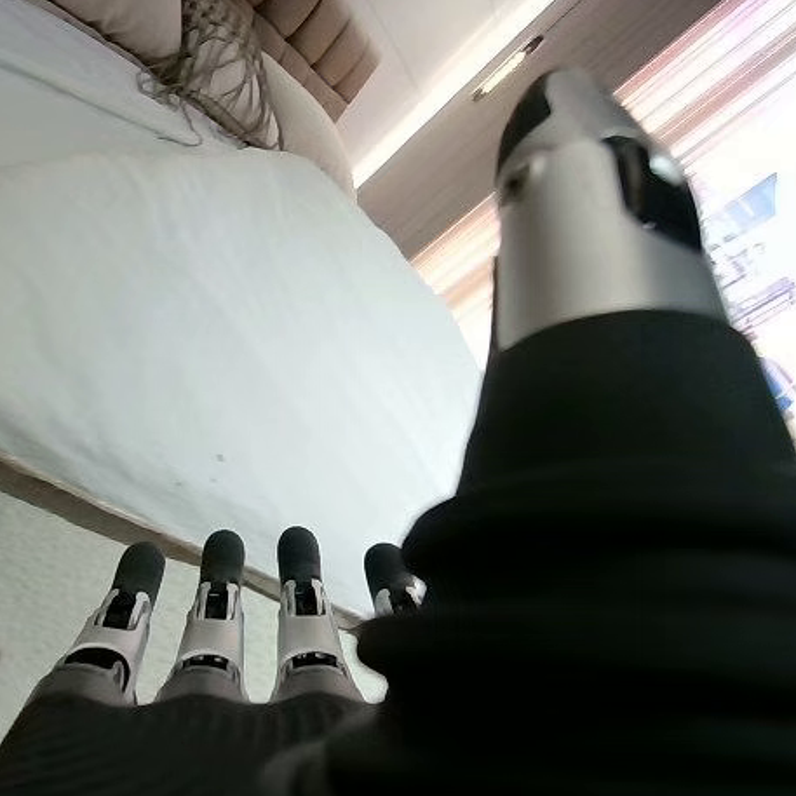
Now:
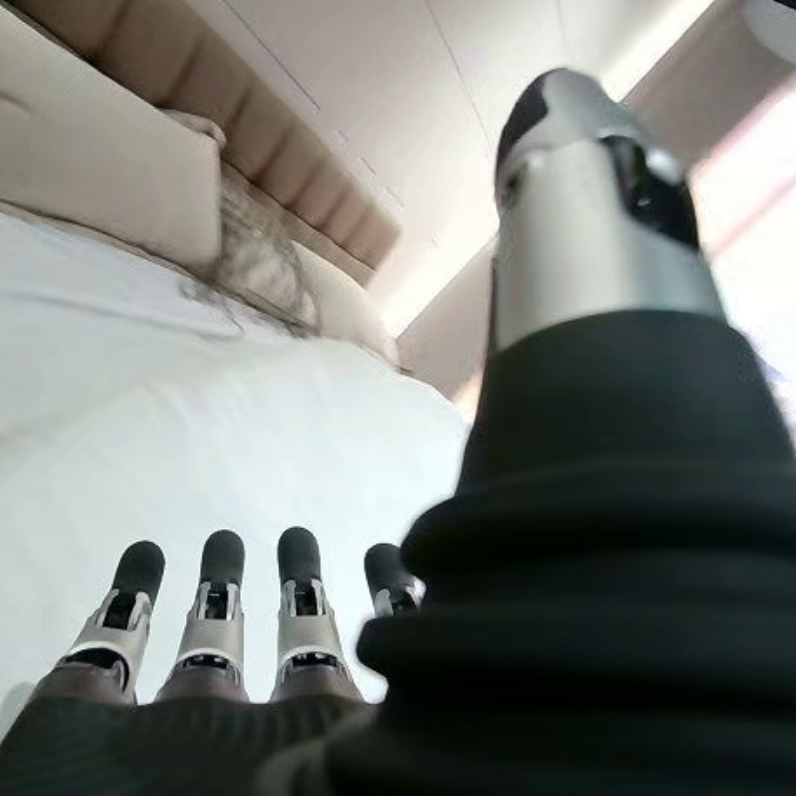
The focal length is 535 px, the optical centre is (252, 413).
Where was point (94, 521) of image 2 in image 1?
[59, 244]
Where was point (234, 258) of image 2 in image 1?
[195, 57]
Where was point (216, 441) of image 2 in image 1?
[164, 206]
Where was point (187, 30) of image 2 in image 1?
out of view
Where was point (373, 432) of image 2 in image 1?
[308, 236]
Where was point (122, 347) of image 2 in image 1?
[78, 127]
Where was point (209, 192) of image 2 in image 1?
out of view
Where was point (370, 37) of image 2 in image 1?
out of view
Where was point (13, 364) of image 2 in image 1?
out of view
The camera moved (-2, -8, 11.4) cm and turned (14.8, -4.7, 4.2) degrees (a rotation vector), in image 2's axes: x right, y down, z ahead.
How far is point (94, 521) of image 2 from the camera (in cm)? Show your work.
In image 1: (59, 244)
Lens distortion: small
Without the rotation = (59, 244) rotated by (-14.8, 4.7, -4.2) degrees = (108, 402)
Parallax in y = 402 - 521 = -119 px
Pixels from centre = 402 - 413 = -11 px
Depth = (focal length * move down - pixels from centre * move ahead) / parallax = (535 * (-8) - (-11) * 11.4) / (-119) = (-4280 - (-125.4)) / (-119) = -4154.6 / (-119) = 34.9 cm
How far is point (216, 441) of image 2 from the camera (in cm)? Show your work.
In image 1: (164, 206)
Lens distortion: small
Without the rotation = (164, 206) rotated by (-14.8, 4.7, -4.2) degrees = (204, 360)
Parallax in y = 360 - 441 = -81 px
Pixels from centre = 360 - 413 = -53 px
Depth = (focal length * move down - pixels from centre * move ahead) / parallax = (535 * (-8) - (-53) * 11.4) / (-81) = (-4280 - (-604.2)) / (-81) = -3675.8 / (-81) = 45.4 cm
